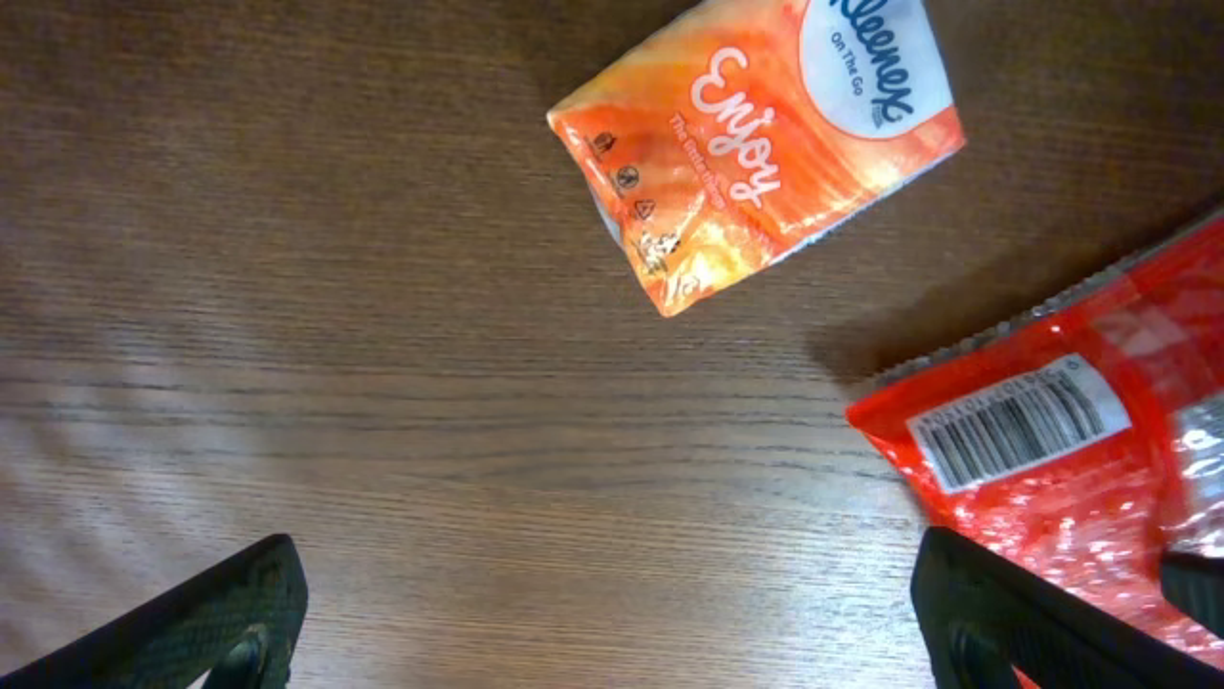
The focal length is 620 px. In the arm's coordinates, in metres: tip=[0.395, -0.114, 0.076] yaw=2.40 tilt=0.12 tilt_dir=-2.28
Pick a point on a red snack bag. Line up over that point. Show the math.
Red snack bag: pixel (1047, 429)
Spot straight below the gripper: (611, 369)
Gap right in the image ~ 0.108 m
Gap up in the image ~ -0.004 m
Image right, in the arm's axes = (cos(yaw), sin(yaw)) = (cos(2.40), sin(2.40)) = (-0.737, 0.675)
Image up, in the arm's axes = (-sin(yaw), cos(yaw)) = (-0.675, -0.737)
Move = gap right * image right + gap up * image up = 0.108 * (-0.737, 0.675) + (-0.004) * (-0.675, -0.737) = (-0.077, 0.076) m
New position = tip + move = (0.395, -0.114) + (-0.077, 0.076) = (0.318, -0.038) m
Length of the move = sqrt((-0.077)**2 + 0.076**2) = 0.108 m
Lined up to begin with (within 0.02 m)? 0.108 >= 0.02, so no
